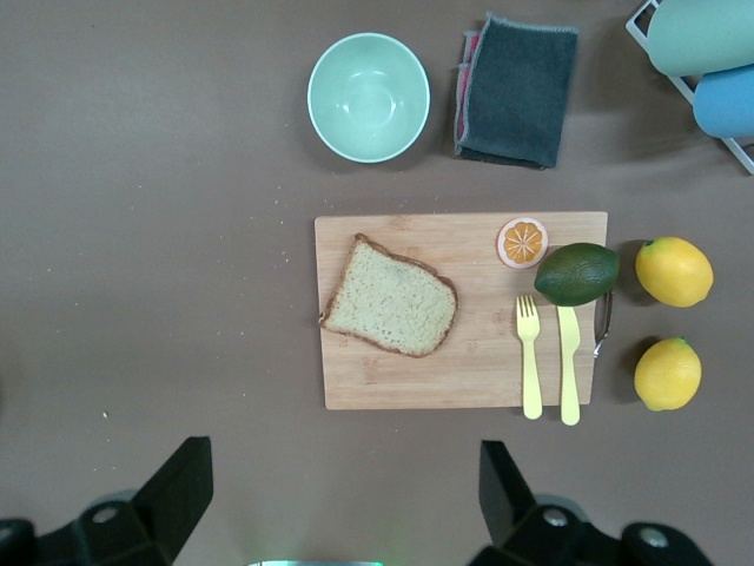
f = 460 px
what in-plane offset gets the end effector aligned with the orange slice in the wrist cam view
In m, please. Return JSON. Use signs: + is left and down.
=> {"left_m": -0.175, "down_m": -0.071}
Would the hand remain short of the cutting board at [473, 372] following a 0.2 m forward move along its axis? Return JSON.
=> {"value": true}
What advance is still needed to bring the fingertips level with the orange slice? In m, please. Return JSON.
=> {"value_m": 0.358}
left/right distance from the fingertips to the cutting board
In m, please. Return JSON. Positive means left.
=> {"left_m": -0.129}
